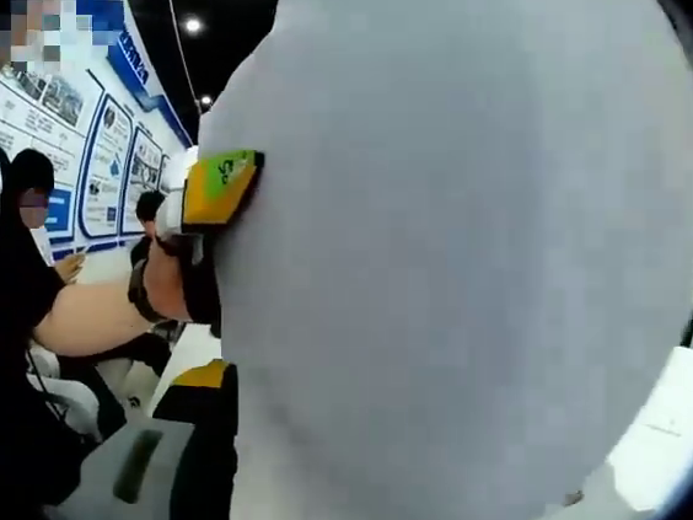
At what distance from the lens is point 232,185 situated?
0.093 m

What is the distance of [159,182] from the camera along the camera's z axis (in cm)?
267.6

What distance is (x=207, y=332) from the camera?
1.472 feet

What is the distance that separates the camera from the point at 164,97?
208.9 centimetres

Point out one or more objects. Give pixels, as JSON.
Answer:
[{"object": "table", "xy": [675, 427]}]

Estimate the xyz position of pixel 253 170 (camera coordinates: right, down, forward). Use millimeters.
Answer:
(-36, -34, 91)

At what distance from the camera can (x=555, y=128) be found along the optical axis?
2.57 inches

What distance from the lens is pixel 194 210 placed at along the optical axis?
0.097 metres

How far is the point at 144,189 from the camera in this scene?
2219 millimetres

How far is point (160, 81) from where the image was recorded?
1.813 meters

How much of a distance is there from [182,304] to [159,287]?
30 mm

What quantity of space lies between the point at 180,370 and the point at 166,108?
11.587 ft

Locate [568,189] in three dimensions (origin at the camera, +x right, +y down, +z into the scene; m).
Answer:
(0.086, -0.026, 0.070)
